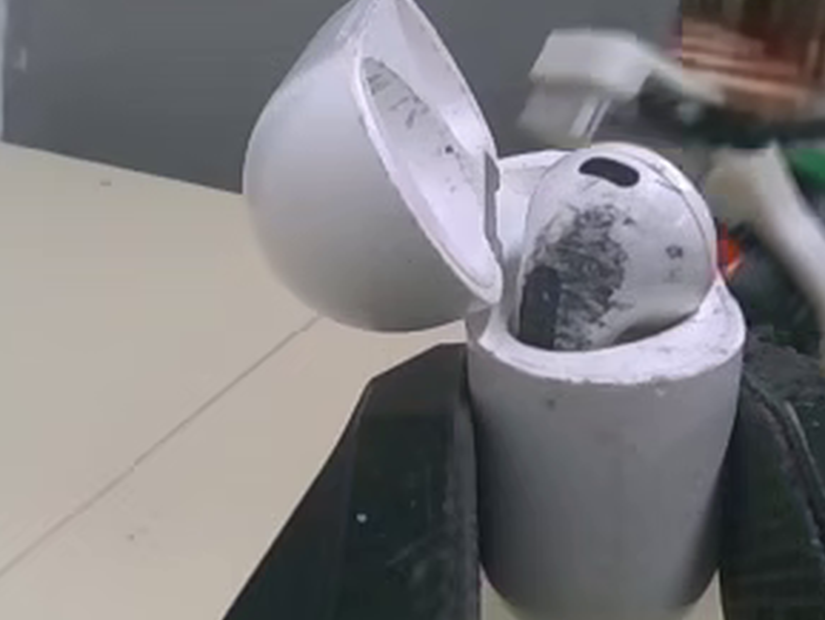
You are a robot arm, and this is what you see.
<question>How far apart are the small white earbud at pixel (618, 264) and the lid at pixel (369, 155) in real space, point to point? I need it in cm. No need to be exact. Digits only.</question>
<answer>2</answer>
